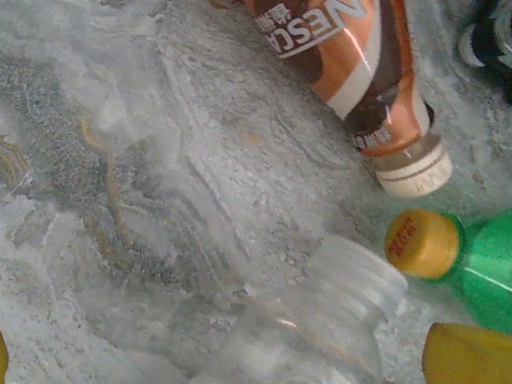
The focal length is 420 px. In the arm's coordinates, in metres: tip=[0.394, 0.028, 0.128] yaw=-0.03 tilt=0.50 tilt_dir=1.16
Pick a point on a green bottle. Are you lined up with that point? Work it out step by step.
Green bottle: at (502, 270)
Spot straight below the gripper: (167, 268)
Offset right in the image ~ 0.139 m
Offset up in the image ~ 0.001 m
Image right, in the arm's axes = (cos(yaw), sin(yaw)) = (cos(-0.03), sin(-0.03)) = (1.000, -0.030)
Image up, in the arm's axes = (-sin(yaw), cos(yaw)) = (0.030, 1.000)
Move = offset right * image right + offset up * image up = 0.139 * (1.000, -0.030) + 0.001 * (0.030, 1.000) = (0.139, -0.003) m
New position = tip + move = (0.394, 0.028) + (0.139, -0.003) = (0.533, 0.025) m
Length of the move = sqrt(0.139**2 + (-0.003)**2) = 0.139 m
Lined up (within 0.02 m)? 0.139 >= 0.02, so no
